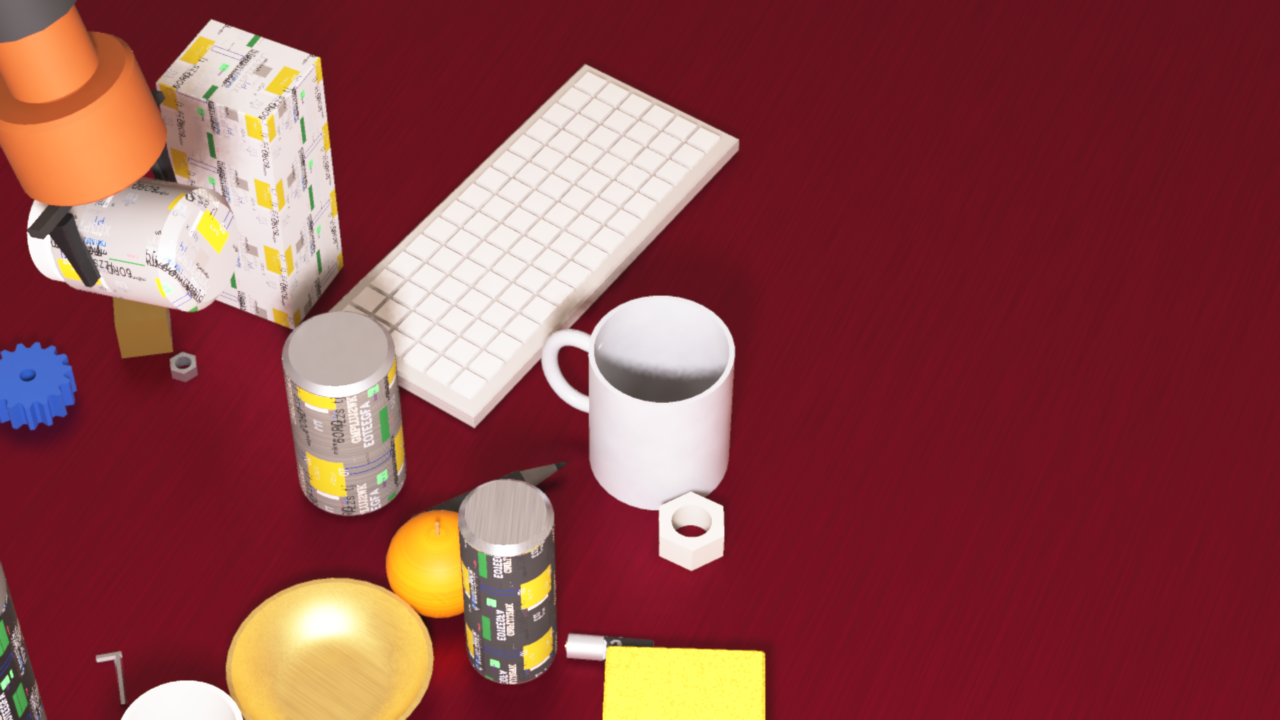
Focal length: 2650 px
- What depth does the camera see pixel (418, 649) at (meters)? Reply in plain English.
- It's roughly 1.53 m from the lens.
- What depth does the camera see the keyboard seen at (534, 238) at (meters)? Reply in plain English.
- It's roughly 1.75 m from the lens.
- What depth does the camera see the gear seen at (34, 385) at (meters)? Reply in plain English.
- It's roughly 1.66 m from the lens.
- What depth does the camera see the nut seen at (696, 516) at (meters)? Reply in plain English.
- It's roughly 1.61 m from the lens.
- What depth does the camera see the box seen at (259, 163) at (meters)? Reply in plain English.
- It's roughly 1.61 m from the lens.
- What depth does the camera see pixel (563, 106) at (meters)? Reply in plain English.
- It's roughly 1.83 m from the lens.
